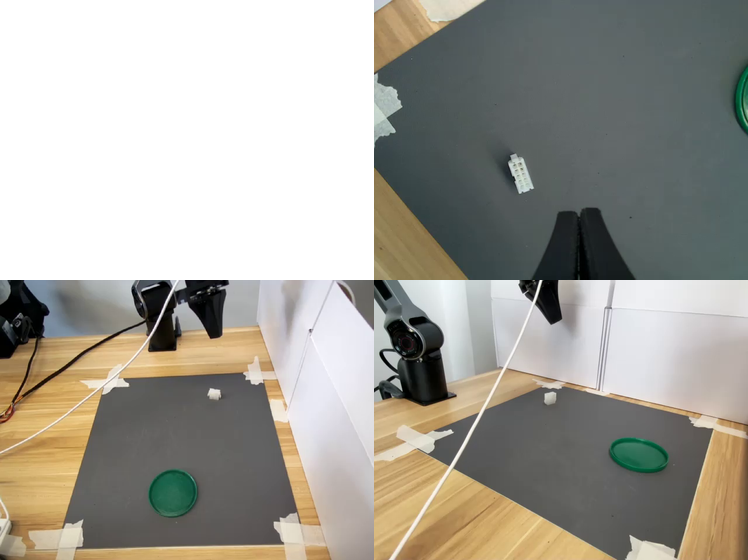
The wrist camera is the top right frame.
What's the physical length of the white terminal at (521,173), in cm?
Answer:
3.2 centimetres
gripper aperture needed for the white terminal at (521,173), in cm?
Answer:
1.2 centimetres
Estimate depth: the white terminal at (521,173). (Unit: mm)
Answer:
266 millimetres
